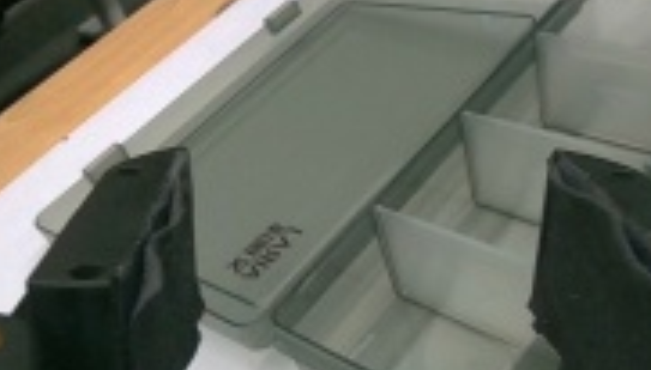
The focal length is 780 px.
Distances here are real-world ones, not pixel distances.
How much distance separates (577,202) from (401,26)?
0.983ft

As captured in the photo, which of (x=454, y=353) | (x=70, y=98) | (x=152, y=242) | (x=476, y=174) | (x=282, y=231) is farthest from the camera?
(x=70, y=98)

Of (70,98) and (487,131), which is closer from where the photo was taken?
(487,131)

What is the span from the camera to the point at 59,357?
7.9 centimetres

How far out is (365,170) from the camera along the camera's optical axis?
1.021 ft

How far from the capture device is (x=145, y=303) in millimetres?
85

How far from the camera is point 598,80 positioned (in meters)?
0.275

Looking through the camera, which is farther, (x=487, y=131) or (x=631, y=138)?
(x=631, y=138)

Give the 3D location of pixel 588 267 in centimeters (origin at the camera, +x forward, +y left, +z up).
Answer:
(9.6, -3.2, -1.0)

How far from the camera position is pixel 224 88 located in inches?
15.20

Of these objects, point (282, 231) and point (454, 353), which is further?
point (282, 231)

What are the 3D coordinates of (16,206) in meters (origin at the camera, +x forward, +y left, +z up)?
(0.355, 0.141, -0.010)

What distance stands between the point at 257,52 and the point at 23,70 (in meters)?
1.720

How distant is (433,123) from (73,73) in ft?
0.841

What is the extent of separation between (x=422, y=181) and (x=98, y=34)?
180.5 cm

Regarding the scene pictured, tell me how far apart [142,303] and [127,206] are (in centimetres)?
1.5

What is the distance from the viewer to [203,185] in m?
0.329

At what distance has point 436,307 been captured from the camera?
244 mm

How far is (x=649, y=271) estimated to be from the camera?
0.083 m

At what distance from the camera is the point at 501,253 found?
0.687 ft

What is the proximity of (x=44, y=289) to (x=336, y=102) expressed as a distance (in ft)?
0.918

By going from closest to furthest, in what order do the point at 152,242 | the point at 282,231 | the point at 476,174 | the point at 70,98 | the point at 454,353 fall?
the point at 152,242
the point at 454,353
the point at 476,174
the point at 282,231
the point at 70,98

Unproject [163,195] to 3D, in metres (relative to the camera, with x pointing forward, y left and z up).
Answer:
(0.098, 0.020, -0.001)
